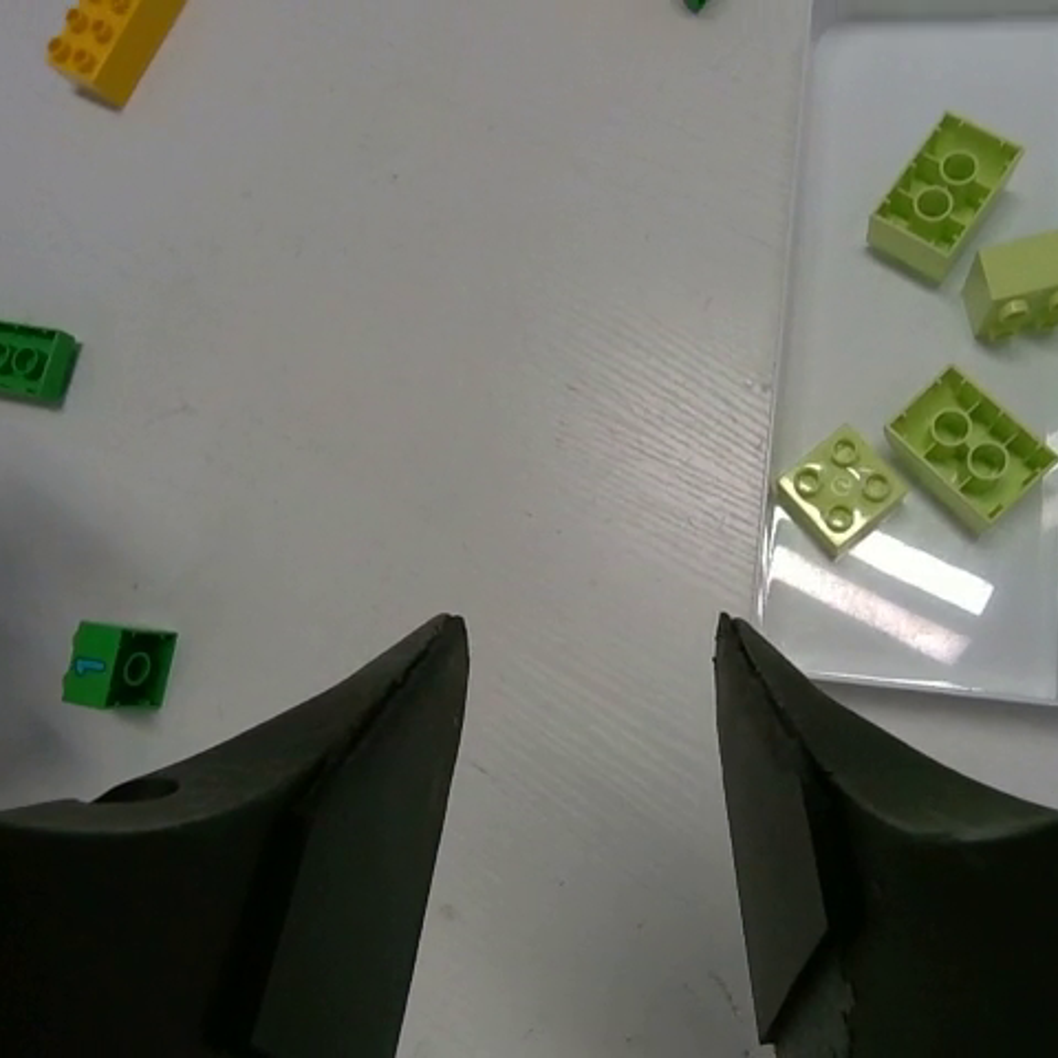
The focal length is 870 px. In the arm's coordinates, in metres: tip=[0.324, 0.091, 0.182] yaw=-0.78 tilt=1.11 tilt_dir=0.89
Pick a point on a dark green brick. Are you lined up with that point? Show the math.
Dark green brick: at (1, 358)
Where the gripper would land, going straight down: (695, 686)
Error right in the picture ≈ -0.317 m
Error up in the picture ≈ 0.146 m
Picture right, in the arm's axes = (cos(yaw), sin(yaw)) = (cos(-0.78), sin(-0.78)) = (0.711, -0.703)
Picture up, in the arm's axes = (-sin(yaw), cos(yaw)) = (0.703, 0.711)
Move = error right × picture right + error up × picture up = -0.317 × (0.711, -0.703) + 0.146 × (0.703, 0.711) = (-0.123, 0.327) m
Target = tip + move = (0.324, 0.091) + (-0.123, 0.327) = (0.201, 0.418) m
Length of the move = √((-0.123)² + 0.327²) = 0.349 m
Lined up (within 0.02 m)? 0.349 ≥ 0.02, so no
